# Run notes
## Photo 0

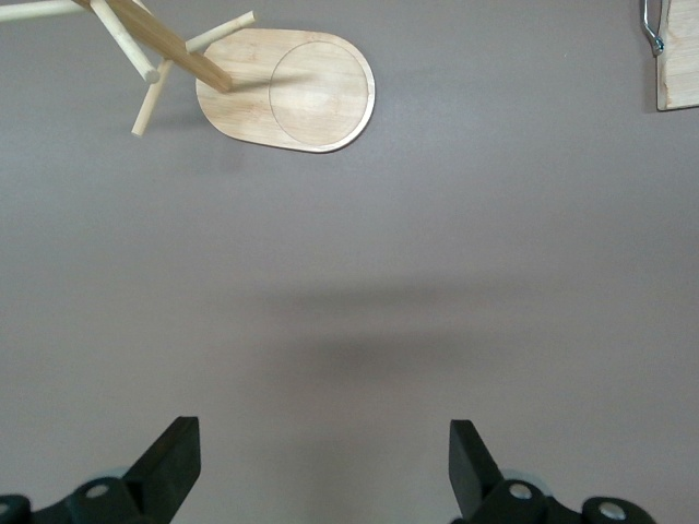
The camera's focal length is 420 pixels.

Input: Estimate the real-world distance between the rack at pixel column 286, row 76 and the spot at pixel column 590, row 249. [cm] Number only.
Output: 42.5
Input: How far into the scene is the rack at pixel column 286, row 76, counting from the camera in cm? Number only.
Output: 50.2
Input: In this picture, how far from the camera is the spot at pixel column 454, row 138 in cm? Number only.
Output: 50.9
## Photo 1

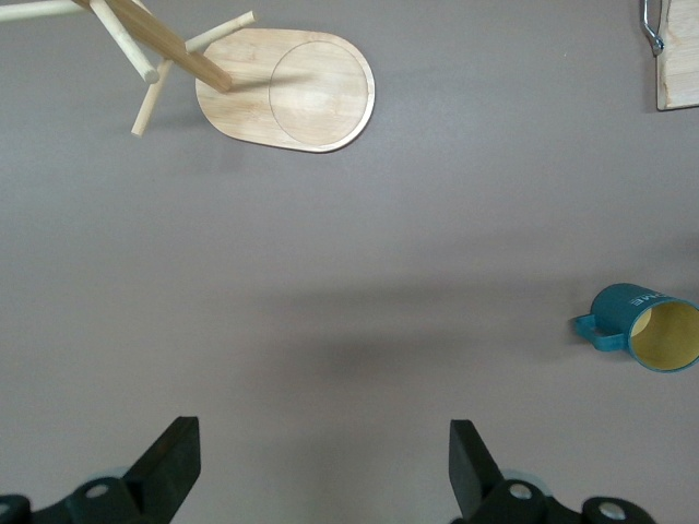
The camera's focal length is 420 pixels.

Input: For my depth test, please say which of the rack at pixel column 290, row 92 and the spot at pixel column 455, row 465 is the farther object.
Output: rack at pixel column 290, row 92
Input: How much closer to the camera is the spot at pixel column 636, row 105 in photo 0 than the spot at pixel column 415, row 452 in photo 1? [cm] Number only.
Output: 9.6
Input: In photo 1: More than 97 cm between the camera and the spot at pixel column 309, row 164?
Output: no
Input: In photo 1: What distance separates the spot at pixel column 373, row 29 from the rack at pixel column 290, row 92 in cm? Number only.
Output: 12.2
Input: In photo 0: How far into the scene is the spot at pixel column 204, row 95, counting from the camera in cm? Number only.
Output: 51.2
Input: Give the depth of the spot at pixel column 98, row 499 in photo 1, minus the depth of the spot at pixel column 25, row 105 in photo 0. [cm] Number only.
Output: -43.8
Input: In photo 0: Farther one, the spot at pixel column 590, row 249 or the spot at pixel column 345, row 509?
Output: spot at pixel column 345, row 509
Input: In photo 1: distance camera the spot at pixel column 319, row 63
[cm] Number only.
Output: 49.6
